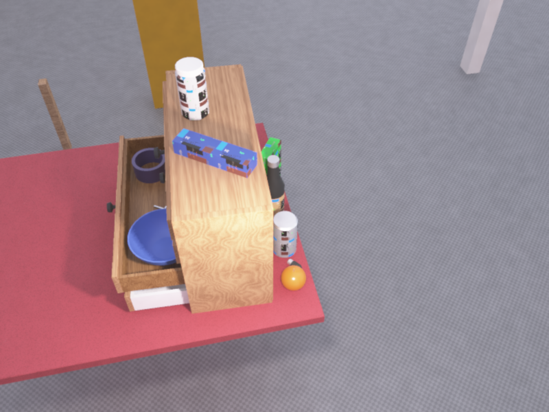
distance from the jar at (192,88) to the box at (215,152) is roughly seventeen centimetres
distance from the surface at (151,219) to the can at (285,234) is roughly thirty-four centimetres
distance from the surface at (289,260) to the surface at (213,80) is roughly fifty-one centimetres
